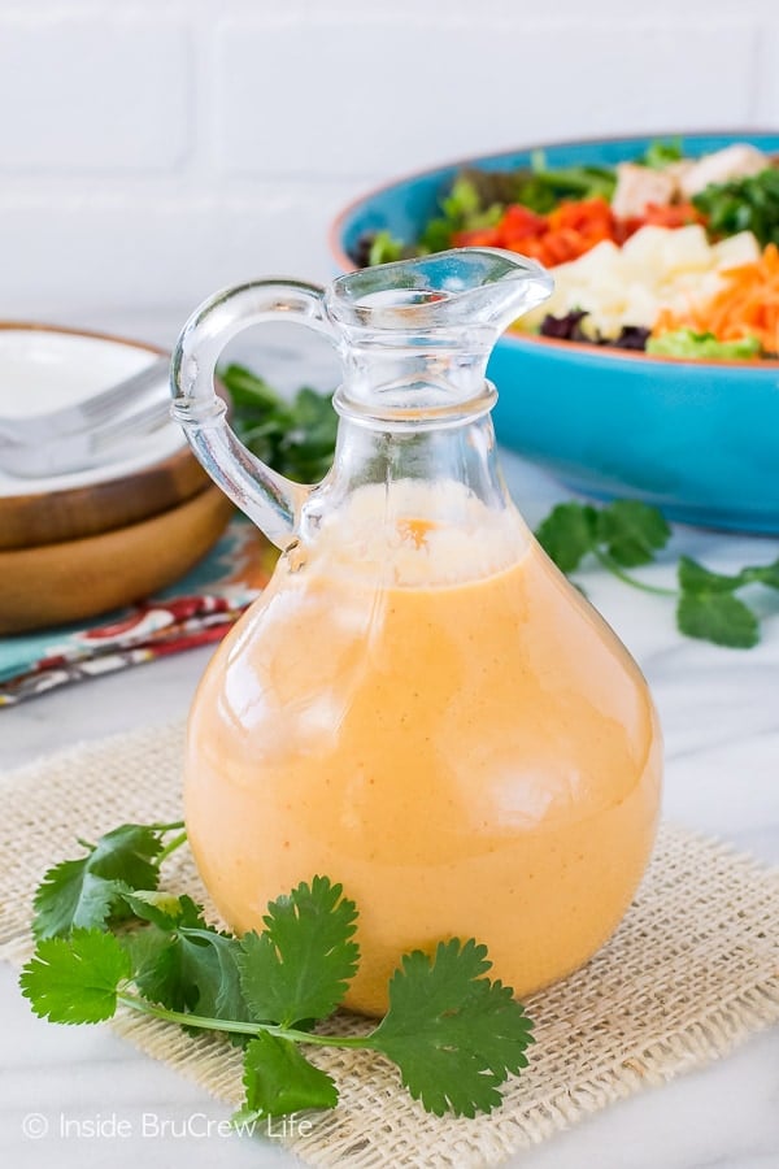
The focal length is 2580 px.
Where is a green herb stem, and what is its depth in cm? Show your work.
Location: (239, 1025)
Endpoints: (120, 1002), (369, 1046)
Apparent size = √((369 − 120)² + (1046 − 1002)²) = 253 px
True size ≈ 5.5 cm
Distance from the camera = focal length × true size / apparent size = 2580 × 5.5 / 253 = 56.1 cm
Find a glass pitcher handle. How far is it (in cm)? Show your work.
Location: (212, 409)
Endpoints: (235, 287), (269, 539)
Apparent size = √((269 − 235)² + (539 − 287)²) = 254 px
True size ≈ 5.5 cm
Distance from the camera = focal length × true size / apparent size = 2580 × 5.5 / 254 = 55.9 cm
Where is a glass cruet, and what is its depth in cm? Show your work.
Location: (412, 655)
Endpoints: (344, 276), (521, 993)
Apparent size = √((521 − 344)² + (993 − 276)²) = 739 px
True size ≈ 15.9 cm
Distance from the camera = focal length × true size / apparent size = 2580 × 15.9 / 739 = 55.5 cm
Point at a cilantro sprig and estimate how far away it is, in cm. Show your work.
Location: (265, 983)
Endpoints: (35, 917), (526, 1057)
Apparent size = √((526 − 35)² + (1057 − 917)²) = 511 px
True size ≈ 10.9 cm
Distance from the camera = focal length × true size / apparent size = 2580 × 10.9 / 511 = 55.0 cm
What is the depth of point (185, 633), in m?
0.828
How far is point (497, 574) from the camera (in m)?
0.562
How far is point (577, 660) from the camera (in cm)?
56.7
